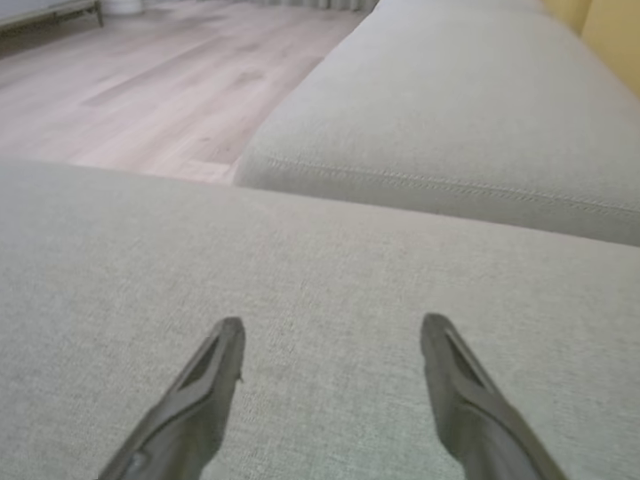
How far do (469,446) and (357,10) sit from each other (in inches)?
147.85

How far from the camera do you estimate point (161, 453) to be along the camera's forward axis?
67 millimetres

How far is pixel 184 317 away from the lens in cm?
22.0

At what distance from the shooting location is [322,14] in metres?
3.230

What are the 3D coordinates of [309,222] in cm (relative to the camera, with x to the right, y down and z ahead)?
(-0.7, -1.2, 31.6)

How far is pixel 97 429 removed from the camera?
16.8 cm

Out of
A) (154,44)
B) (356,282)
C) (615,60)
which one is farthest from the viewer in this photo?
(154,44)

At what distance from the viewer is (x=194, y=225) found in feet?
0.992

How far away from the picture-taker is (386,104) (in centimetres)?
56.6

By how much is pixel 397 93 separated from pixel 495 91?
13.4 centimetres

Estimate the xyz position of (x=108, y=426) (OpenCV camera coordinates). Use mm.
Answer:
(-85, 75, 169)

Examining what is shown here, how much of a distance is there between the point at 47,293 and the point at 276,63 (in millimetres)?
2079

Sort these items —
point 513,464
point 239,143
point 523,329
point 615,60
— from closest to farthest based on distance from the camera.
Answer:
1. point 513,464
2. point 523,329
3. point 615,60
4. point 239,143

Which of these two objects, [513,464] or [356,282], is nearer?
[513,464]

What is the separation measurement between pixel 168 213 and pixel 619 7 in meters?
1.135

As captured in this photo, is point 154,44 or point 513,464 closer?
point 513,464

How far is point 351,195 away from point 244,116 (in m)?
1.184

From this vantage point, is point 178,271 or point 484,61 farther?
point 484,61

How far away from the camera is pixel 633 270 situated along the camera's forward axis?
282 mm

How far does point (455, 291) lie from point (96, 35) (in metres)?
2.937

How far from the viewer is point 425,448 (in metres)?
0.163

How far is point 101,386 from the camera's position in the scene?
185 millimetres

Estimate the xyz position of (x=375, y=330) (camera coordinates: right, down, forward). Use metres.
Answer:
(0.028, 0.045, 0.216)
